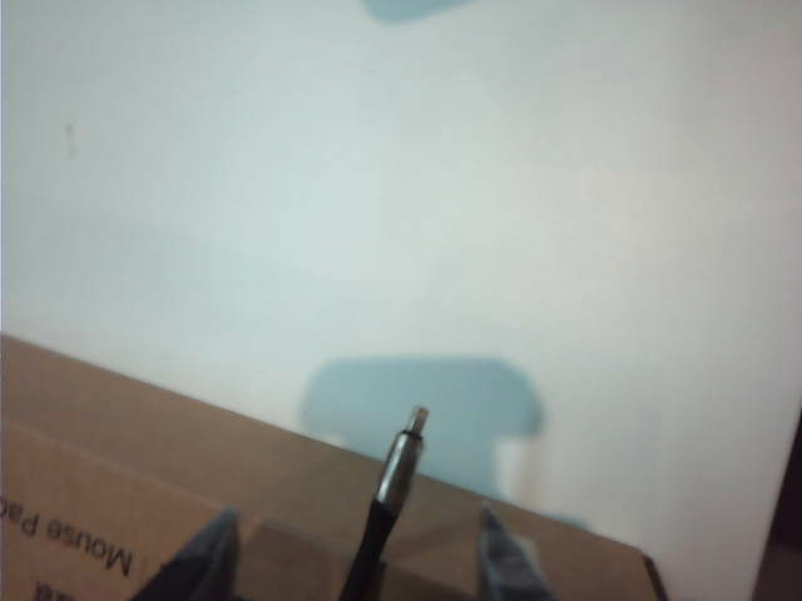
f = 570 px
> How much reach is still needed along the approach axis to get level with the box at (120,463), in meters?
0.053 m
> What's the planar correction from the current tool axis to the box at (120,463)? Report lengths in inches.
2.9 in left; 1.5 in down
